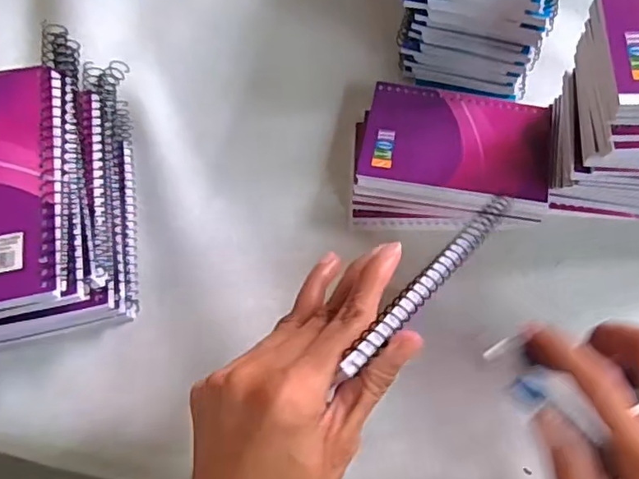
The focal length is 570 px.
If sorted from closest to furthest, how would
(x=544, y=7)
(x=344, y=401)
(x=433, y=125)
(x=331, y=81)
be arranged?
(x=344, y=401)
(x=544, y=7)
(x=433, y=125)
(x=331, y=81)

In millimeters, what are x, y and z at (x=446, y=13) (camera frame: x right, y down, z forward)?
(88, -155, 375)

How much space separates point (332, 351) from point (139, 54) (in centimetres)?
33.7

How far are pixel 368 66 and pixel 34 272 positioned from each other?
0.922ft

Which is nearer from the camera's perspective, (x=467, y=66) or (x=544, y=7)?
(x=544, y=7)

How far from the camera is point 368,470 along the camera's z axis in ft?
1.15

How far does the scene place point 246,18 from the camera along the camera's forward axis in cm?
49.2

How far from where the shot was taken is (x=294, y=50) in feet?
1.55

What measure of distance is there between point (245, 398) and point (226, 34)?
348 mm

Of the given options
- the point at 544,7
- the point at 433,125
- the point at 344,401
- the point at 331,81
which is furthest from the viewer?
the point at 331,81

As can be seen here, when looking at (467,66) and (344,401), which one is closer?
(344,401)

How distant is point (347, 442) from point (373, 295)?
0.06 metres

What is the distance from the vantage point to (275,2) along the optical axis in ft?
1.63

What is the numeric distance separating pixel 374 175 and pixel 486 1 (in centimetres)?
13.6

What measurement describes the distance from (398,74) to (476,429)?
27.1 centimetres

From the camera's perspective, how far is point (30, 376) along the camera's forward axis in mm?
381

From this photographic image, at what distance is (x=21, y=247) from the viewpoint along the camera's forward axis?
0.29 metres

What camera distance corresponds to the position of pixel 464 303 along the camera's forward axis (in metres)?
0.37

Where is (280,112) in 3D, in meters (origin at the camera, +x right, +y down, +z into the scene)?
(-0.027, -0.099, 0.449)

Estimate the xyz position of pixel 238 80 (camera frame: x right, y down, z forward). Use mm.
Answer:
(-61, -127, 464)

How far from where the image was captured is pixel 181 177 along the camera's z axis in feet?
1.39

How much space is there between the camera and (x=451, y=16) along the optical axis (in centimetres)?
37.6

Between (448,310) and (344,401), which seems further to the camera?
(448,310)
